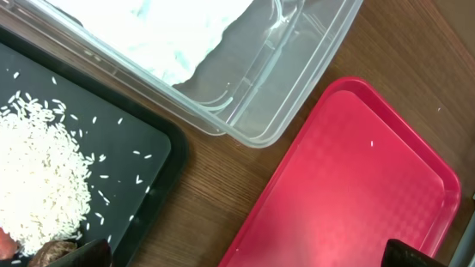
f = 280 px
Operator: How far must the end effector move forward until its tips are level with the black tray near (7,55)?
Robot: The black tray near (7,55) is 15.7 cm ahead.
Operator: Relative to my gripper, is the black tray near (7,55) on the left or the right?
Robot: Left, no doubt.
